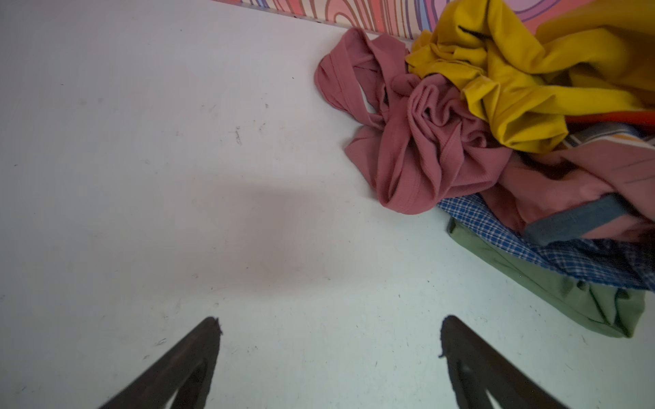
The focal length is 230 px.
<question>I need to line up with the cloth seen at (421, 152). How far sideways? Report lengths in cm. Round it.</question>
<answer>9 right</answer>
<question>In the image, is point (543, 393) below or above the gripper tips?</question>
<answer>below</answer>
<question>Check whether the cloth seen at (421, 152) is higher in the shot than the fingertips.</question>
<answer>yes</answer>
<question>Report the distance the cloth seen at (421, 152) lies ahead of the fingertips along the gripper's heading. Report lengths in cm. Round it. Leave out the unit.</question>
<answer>15</answer>
